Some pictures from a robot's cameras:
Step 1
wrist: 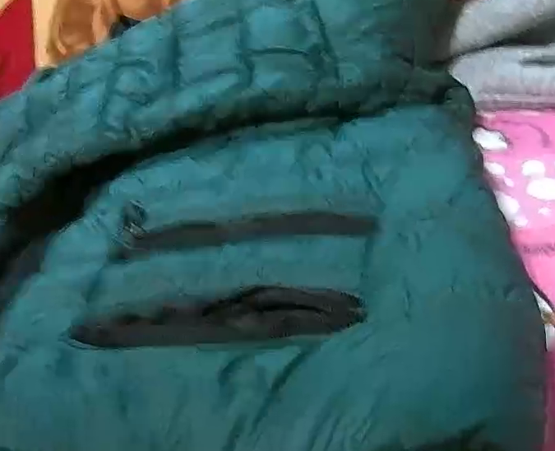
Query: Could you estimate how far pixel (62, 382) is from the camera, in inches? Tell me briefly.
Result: It's 6.0 inches away.
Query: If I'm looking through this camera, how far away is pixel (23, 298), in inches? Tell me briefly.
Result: 8.0 inches from the camera.
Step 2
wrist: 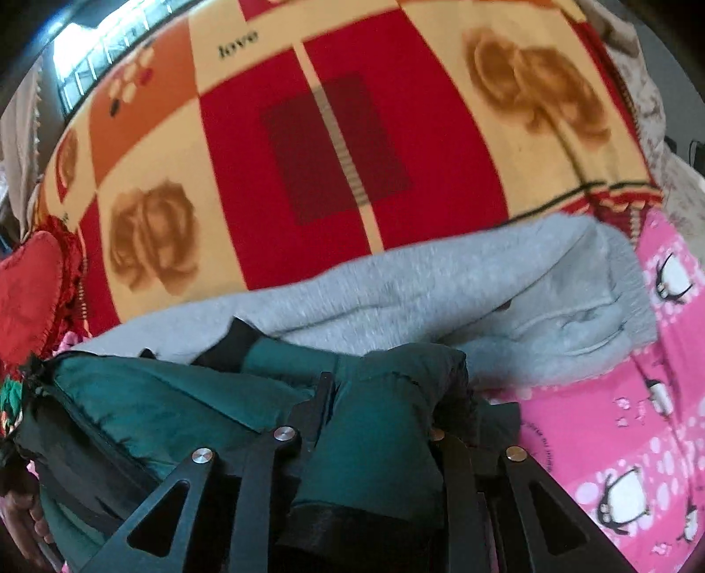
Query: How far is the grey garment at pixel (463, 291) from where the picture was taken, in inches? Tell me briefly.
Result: Roughly 7.5 inches from the viewpoint.
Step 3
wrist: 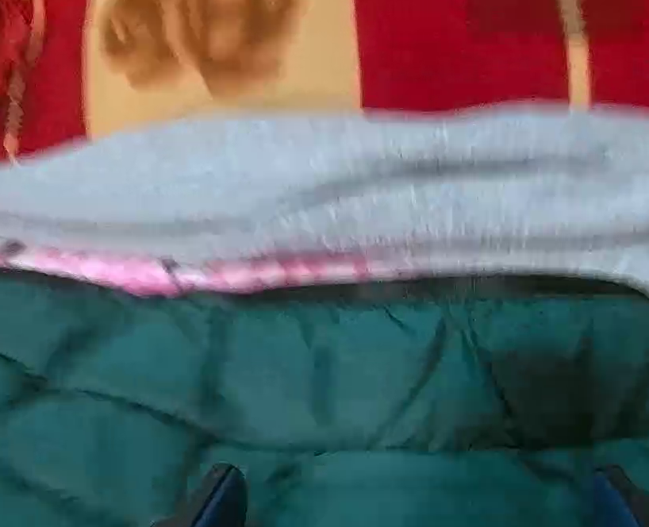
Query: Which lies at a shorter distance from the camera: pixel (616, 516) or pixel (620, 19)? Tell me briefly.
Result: Going with pixel (616, 516).
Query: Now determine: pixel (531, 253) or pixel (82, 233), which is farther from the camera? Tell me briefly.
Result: pixel (82, 233)
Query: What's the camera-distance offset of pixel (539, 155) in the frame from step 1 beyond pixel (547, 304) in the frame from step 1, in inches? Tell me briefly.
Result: 3.3 inches.
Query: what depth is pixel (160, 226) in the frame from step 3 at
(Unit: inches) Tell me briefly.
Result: About 12.1 inches.
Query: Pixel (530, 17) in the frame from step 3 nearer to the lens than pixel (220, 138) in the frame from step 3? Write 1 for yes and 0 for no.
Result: 1
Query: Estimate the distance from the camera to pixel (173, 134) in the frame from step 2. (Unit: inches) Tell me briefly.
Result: About 9.0 inches from the camera.
